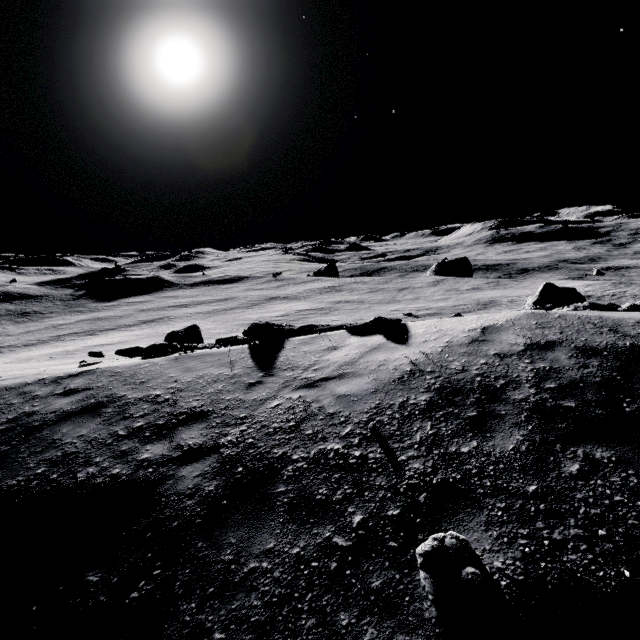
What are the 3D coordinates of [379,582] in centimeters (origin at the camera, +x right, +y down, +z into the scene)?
(50, 222, 270)

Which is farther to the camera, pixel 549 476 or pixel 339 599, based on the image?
pixel 549 476

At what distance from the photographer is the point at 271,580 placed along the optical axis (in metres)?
2.89

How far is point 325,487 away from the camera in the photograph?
144 inches

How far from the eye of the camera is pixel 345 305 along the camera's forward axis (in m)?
61.8

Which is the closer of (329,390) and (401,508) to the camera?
(401,508)

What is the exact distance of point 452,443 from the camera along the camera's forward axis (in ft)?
12.9

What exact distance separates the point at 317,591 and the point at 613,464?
325cm

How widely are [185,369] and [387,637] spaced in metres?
6.32

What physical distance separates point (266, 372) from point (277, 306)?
202ft

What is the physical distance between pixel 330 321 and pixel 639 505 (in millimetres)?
44616

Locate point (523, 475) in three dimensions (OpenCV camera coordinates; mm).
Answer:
(2143, 1637, 3369)

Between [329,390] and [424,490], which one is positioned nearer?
[424,490]

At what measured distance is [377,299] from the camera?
6612cm

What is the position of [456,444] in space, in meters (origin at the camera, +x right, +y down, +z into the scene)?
(1.66, 1.52, 3.90)

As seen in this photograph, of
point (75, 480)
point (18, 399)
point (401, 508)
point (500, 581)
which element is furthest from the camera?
point (18, 399)

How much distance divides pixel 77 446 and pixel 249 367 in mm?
3262

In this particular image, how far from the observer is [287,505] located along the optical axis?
3541mm

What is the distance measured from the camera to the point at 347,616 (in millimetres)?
2545

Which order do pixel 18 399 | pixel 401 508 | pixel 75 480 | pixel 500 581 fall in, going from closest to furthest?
1. pixel 500 581
2. pixel 401 508
3. pixel 75 480
4. pixel 18 399

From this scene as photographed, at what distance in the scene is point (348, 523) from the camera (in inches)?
127

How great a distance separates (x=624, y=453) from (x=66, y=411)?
8.49 meters

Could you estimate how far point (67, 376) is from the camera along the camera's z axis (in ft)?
24.8
